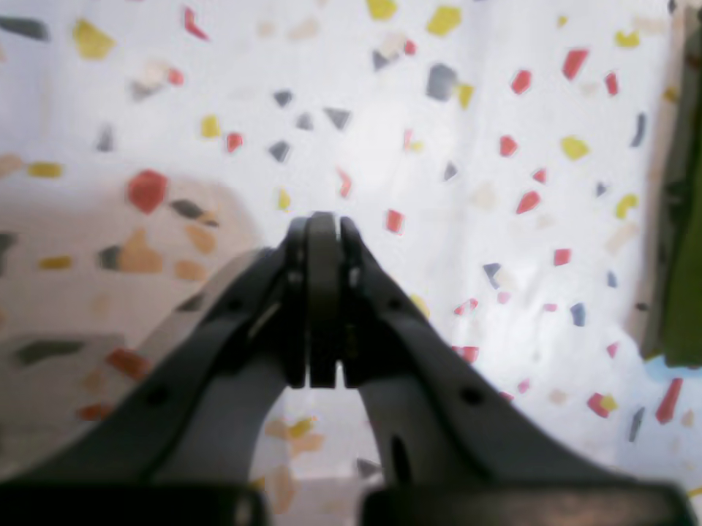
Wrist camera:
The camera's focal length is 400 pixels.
Can you tell how far the surface at [472, 308] is from the camera? Round it. Answer in a sentence.
Answer:
The surface at [472, 308] is at a depth of 16 centimetres.
quick q: the surface at [242, 207] under 7 centimetres from the cam?
Answer:
No.
In this image, which is closer: the surface at [149, 205] or the surface at [496, 39]? Answer in a sentence.
Answer:
The surface at [149, 205] and the surface at [496, 39] differ in depth, and the closer of them is the surface at [149, 205].
